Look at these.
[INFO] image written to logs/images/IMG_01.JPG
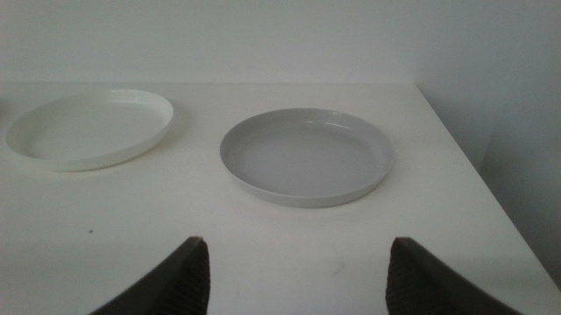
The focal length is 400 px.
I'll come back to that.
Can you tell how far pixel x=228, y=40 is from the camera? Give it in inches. 23.8
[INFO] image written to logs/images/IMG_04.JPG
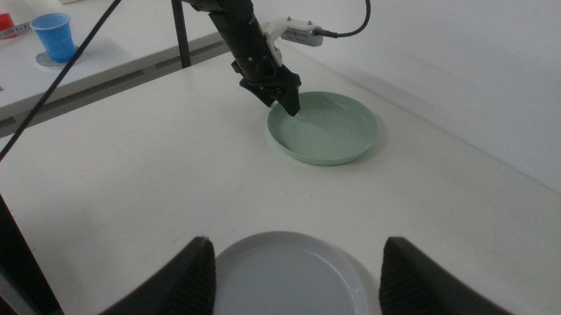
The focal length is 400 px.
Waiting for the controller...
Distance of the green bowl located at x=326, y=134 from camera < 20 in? No
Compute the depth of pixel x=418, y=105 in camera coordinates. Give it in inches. 27.7
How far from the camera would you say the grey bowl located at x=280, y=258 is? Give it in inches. 18.8
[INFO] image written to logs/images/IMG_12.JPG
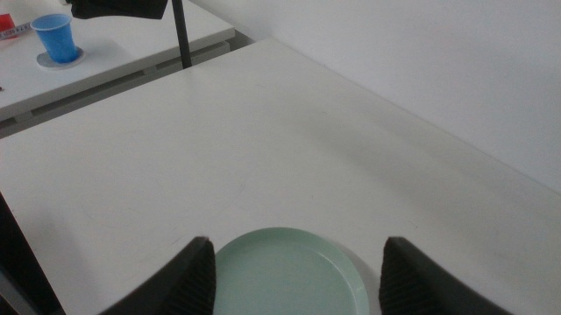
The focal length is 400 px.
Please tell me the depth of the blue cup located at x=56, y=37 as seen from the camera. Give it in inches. 30.3
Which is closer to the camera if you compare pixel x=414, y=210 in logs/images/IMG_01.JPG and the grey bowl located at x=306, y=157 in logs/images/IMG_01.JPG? pixel x=414, y=210 in logs/images/IMG_01.JPG
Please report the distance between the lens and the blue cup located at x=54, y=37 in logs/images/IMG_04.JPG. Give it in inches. 30.0
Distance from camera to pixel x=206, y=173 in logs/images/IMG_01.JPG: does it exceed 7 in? Yes
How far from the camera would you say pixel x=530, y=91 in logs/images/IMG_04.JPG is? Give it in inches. 21.7
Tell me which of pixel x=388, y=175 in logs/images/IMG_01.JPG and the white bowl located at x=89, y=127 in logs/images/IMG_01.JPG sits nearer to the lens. pixel x=388, y=175 in logs/images/IMG_01.JPG
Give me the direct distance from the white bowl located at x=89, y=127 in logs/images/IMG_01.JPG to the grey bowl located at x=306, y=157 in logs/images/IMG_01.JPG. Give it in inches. 10.9
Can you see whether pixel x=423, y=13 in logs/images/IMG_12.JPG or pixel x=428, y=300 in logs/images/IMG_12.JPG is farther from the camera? pixel x=423, y=13 in logs/images/IMG_12.JPG
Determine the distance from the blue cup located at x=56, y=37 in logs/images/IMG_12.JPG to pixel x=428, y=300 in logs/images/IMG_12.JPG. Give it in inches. 34.2
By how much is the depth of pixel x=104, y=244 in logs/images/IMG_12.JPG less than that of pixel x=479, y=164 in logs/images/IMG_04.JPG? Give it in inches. 4.3
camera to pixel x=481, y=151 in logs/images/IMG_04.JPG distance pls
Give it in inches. 25.0
